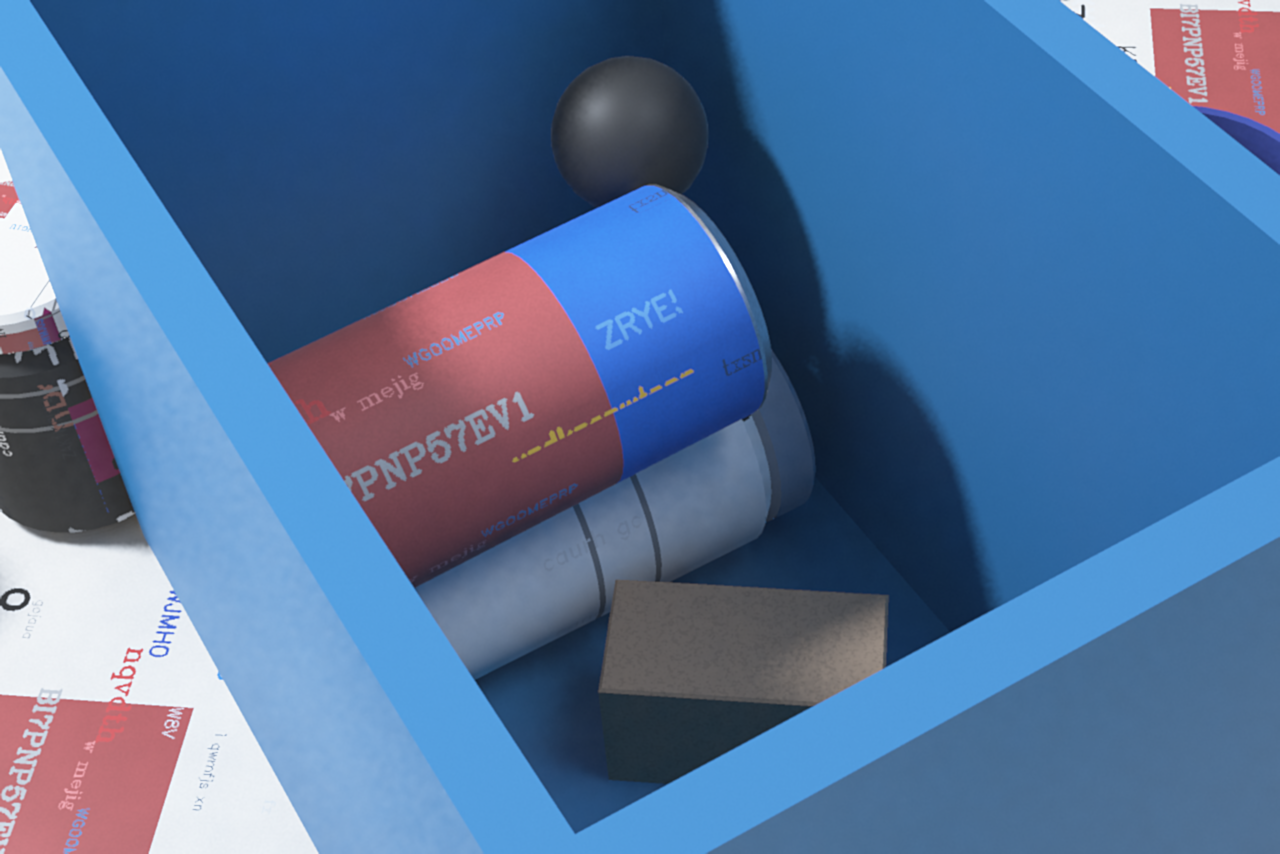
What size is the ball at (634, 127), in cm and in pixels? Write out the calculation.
Actual span ≈ 4.2 cm
Edges: (551, 141), (705, 117)
Span in the image = √((705 − 551)² + (141 − 117)²) = 156 px
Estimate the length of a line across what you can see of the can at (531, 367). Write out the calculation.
Actual span ≈ 6.4 cm
Edges: (478, 264), (596, 493)
Span in the image = √((596 − 478)² + (493 − 264)²) = 258 px
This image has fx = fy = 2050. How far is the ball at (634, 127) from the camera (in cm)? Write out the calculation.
Depth = focal length × actual span / span in the image = 2050 × 4.2 / 156 = 55.2 cm
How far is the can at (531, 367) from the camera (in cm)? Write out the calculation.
Depth = focal length × actual span / span in the image = 2050 × 6.4 / 258 = 50.9 cm
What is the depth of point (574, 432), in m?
0.496
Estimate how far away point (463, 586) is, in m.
0.543
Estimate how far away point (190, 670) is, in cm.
60.2
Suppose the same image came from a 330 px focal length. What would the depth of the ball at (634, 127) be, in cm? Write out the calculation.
Depth = focal length × actual span / span in the image = 330 × 4.2 / 156 = 8.9 cm
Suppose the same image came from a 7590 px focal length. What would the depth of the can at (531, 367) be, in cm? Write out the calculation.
Depth = focal length × actual span / span in the image = 7590 × 6.4 / 258 = 188.3 cm
